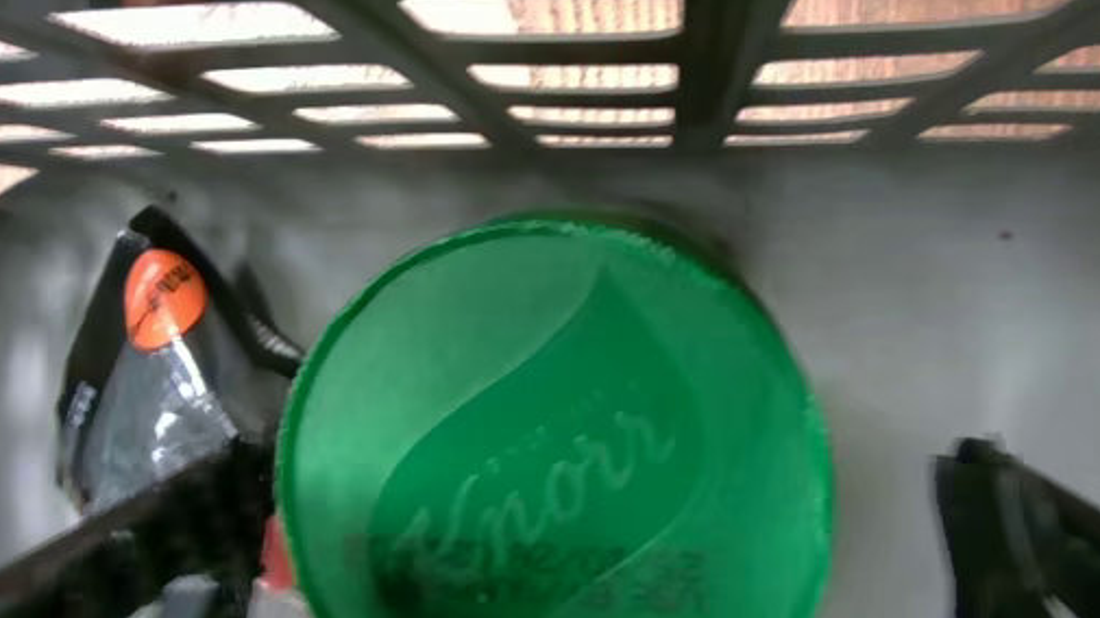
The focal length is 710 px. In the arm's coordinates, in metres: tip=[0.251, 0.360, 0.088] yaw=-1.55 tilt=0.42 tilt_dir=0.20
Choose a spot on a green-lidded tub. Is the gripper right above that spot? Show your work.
Green-lidded tub: at (560, 425)
Where the gripper would land: (600, 479)
Offset right in the image ≈ -0.004 m
Offset up in the image ≈ 0.009 m
Image right, in the arm's axes = (cos(yaw), sin(yaw)) = (cos(-1.55), sin(-1.55)) = (0.021, -1.000)
Image up, in the arm's axes = (-sin(yaw), cos(yaw)) = (1.000, 0.021)
Move = offset right × image right + offset up × image up = -0.004 × (0.021, -1.000) + 0.009 × (1.000, 0.021) = (0.009, 0.004) m
Goal = tip + move = (0.251, 0.360) + (0.009, 0.004) = (0.260, 0.364) m
Length of the move = √(0.009² + 0.004²) = 0.010 m
Lined up (within 0.02 m)? 0.010 < 0.02, so yes
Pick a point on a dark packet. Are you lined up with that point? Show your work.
Dark packet: at (149, 381)
Where the gripper would land: (600, 479)
Offset right in the image ≈ -0.102 m
Offset up in the image ≈ -0.003 m
Image right, in the arm's axes = (cos(yaw), sin(yaw)) = (cos(-1.55), sin(-1.55)) = (0.021, -1.000)
Image up, in the arm's axes = (-sin(yaw), cos(yaw)) = (1.000, 0.021)
Move = offset right × image right + offset up × image up = -0.102 × (0.021, -1.000) + (-0.003) × (1.000, 0.021) = (-0.005, 0.102) m
Goal = tip + move = (0.251, 0.360) + (-0.005, 0.102) = (0.246, 0.462) m
Length of the move = √((-0.005)² + 0.102²) = 0.102 m
Lined up (within 0.02 m)? 0.102 ≥ 0.02, so no
